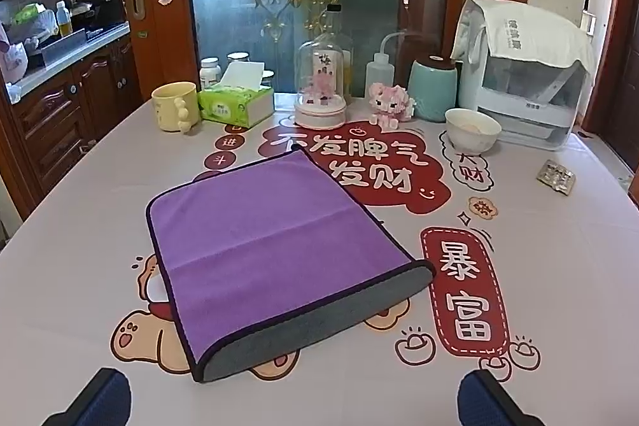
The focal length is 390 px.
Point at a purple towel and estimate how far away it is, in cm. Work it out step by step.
Location: (272, 259)
Opposite edges: (168, 294), (375, 219)
Apparent size = √((375 - 168)² + (294 - 219)²) = 220 px
Actual size ≈ 29.2 cm
Distance from the camera = focal length × actual size / apparent size = 390 × 29.2 / 220 = 51.8 cm
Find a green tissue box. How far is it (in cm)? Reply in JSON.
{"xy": [223, 104], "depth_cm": 74.4}
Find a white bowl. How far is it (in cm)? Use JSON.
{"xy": [474, 133], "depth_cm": 63.1}
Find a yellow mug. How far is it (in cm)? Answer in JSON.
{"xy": [177, 110], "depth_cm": 70.9}
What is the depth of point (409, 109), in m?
0.749
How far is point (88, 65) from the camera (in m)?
1.588
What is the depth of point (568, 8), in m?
0.601
